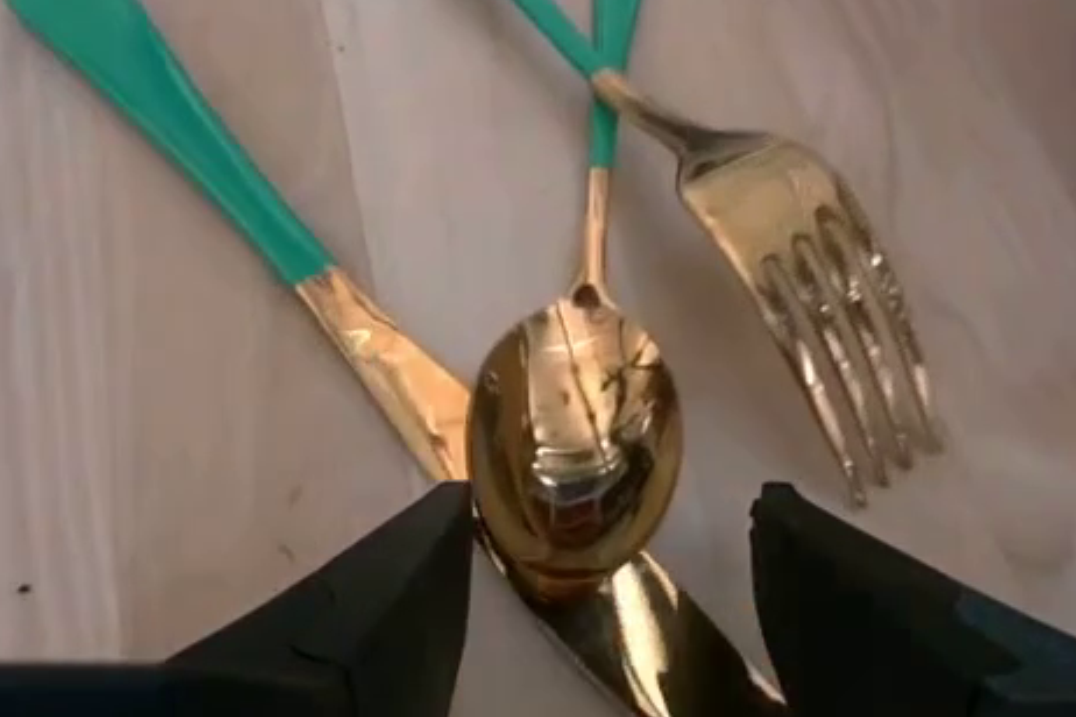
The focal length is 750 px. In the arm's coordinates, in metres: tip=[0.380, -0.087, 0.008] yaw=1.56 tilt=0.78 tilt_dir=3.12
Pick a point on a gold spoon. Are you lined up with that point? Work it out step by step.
Gold spoon: pixel (574, 434)
Spot straight below the gripper: (614, 508)
Error right in the image ≈ -0.006 m
Error up in the image ≈ 0.009 m
Image right, in the arm's axes = (cos(yaw), sin(yaw)) = (cos(1.56), sin(1.56)) = (0.011, 1.000)
Image up, in the arm's axes = (-sin(yaw), cos(yaw)) = (-1.000, 0.011)
Move = error right · image right + error up · image up = -0.006 · (0.011, 1.000) + 0.009 · (-1.000, 0.011) = (-0.009, -0.006) m
Goal = tip + move = (0.380, -0.087) + (-0.009, -0.006) = (0.371, -0.093) m
Distance to move = √((-0.009)² + (-0.006)²) = 0.011 m
Lined up (within 0.02 m)? 0.011 < 0.02, so yes
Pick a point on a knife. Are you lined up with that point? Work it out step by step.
Knife: pixel (259, 215)
Spot straight below the gripper: (614, 508)
Error right in the image ≈ -0.064 m
Error up in the image ≈ 0.056 m
Image right, in the arm's axes = (cos(yaw), sin(yaw)) = (cos(1.56), sin(1.56)) = (0.011, 1.000)
Image up, in the arm's axes = (-sin(yaw), cos(yaw)) = (-1.000, 0.011)
Move = error right · image right + error up · image up = -0.064 · (0.011, 1.000) + 0.056 · (-1.000, 0.011) = (-0.057, -0.063) m
Goal = tip + move = (0.380, -0.087) + (-0.057, -0.063) = (0.323, -0.150) m
Distance to move = √((-0.057)² + (-0.063)²) = 0.085 m
Lined up (within 0.02 m)? 0.085 ≥ 0.02, so no
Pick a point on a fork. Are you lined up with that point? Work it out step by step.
Fork: pixel (804, 273)
Spot straight below the gripper: (614, 508)
Error right in the image ≈ 0.032 m
Error up in the image ≈ 0.038 m
Image right, in the arm's axes = (cos(yaw), sin(yaw)) = (cos(1.56), sin(1.56)) = (0.011, 1.000)
Image up, in the arm's axes = (-sin(yaw), cos(yaw)) = (-1.000, 0.011)
Move = error right · image right + error up · image up = 0.032 · (0.011, 1.000) + 0.038 · (-1.000, 0.011) = (-0.038, 0.032) m
Goal = tip + move = (0.380, -0.087) + (-0.038, 0.032) = (0.342, -0.055) m
Distance to move = √((-0.038)² + 0.032²) = 0.050 m
Lined up (within 0.02 m)? 0.050 ≥ 0.02, so no
